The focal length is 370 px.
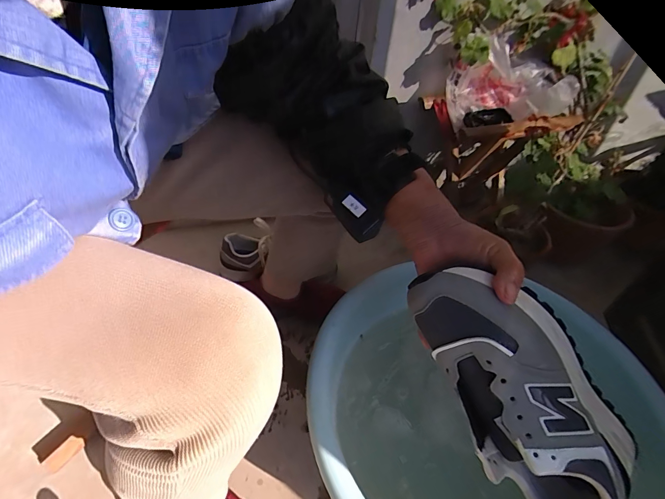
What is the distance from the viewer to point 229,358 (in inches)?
8.71

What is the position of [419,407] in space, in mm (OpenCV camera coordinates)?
(120, 218, 512)

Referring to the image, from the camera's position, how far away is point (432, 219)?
0.359 m

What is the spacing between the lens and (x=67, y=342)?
0.223m

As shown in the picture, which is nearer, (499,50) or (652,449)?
(652,449)

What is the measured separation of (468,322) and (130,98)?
0.281 metres

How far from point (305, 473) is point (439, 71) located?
2.778 feet

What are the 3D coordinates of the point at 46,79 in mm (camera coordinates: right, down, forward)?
(-143, -85, 185)

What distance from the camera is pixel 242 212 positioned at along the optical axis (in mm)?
489

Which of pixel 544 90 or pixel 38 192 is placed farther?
pixel 544 90

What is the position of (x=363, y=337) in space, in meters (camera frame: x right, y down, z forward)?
(0.048, 0.136, 0.569)

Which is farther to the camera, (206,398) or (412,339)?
(412,339)

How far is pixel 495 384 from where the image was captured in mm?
299

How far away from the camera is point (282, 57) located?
12.56 inches

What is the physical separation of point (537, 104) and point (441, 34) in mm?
253

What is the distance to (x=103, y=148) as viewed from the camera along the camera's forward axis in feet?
0.761

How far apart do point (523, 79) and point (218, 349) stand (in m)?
0.916

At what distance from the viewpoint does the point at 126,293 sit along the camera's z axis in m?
0.236

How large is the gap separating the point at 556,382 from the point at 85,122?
0.384 meters

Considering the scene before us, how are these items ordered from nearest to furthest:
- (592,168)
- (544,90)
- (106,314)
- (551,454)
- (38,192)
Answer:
(38,192), (106,314), (551,454), (544,90), (592,168)

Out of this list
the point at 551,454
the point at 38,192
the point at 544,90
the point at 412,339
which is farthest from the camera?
the point at 544,90

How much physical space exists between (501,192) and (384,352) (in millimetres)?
582

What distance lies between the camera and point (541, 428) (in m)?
0.295
